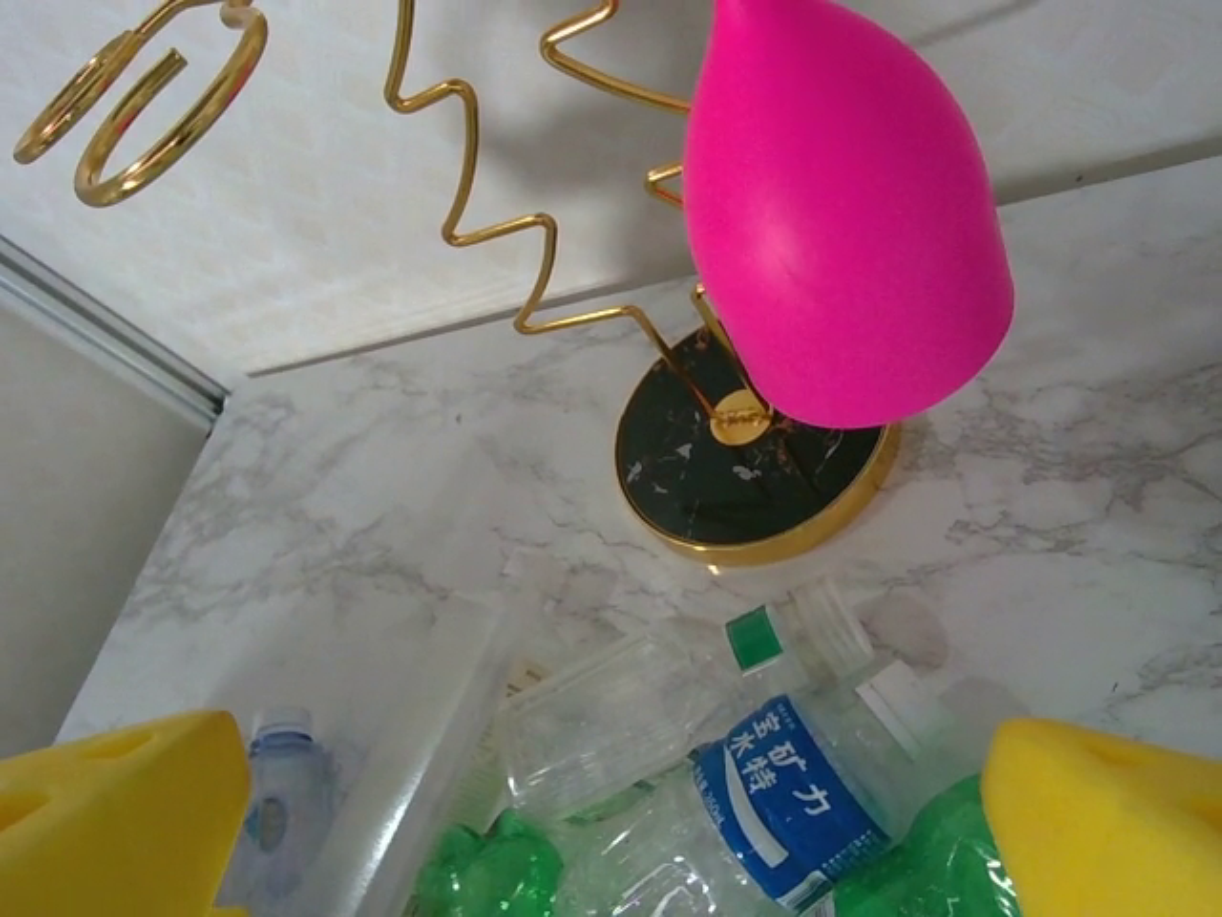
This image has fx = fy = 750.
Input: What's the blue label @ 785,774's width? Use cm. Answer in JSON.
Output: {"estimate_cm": 4.4}
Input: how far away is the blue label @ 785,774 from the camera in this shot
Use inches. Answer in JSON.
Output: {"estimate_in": 10.0}
